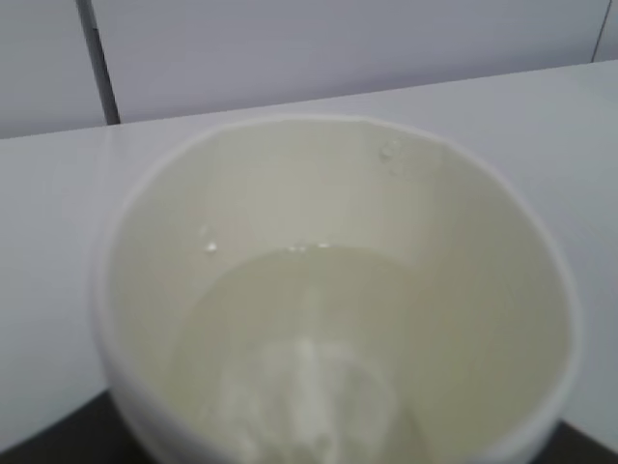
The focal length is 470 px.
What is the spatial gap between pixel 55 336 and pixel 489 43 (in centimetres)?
32.4

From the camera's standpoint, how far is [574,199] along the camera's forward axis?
20.4cm

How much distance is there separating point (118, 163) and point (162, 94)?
0.065 m

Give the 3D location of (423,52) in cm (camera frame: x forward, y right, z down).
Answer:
(32.6, 7.8, -11.2)

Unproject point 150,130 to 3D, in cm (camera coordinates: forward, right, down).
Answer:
(26.4, -8.8, -4.7)

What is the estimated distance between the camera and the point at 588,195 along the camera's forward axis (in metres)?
0.206

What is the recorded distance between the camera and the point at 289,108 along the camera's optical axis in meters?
0.287

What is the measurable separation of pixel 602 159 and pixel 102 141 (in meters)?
0.253

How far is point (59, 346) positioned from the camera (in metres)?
0.141

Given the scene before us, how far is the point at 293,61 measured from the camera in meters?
0.298

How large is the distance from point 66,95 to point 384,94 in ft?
0.619

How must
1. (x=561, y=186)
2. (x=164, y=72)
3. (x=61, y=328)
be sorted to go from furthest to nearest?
(x=164, y=72) > (x=561, y=186) > (x=61, y=328)

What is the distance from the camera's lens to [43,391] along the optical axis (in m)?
0.129

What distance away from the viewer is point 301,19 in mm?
287

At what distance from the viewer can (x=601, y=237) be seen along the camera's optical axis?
0.597 ft

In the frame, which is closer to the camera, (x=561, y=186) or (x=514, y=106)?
(x=561, y=186)

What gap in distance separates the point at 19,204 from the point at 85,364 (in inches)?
3.99

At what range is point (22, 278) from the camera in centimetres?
16.6

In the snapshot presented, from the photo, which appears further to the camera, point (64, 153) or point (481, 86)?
point (481, 86)

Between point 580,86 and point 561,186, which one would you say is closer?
point 561,186

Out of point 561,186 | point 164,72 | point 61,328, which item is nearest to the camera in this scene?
point 61,328

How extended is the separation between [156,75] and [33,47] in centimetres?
6.2

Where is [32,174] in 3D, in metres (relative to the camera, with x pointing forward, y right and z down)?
(0.225, -0.130, -0.020)
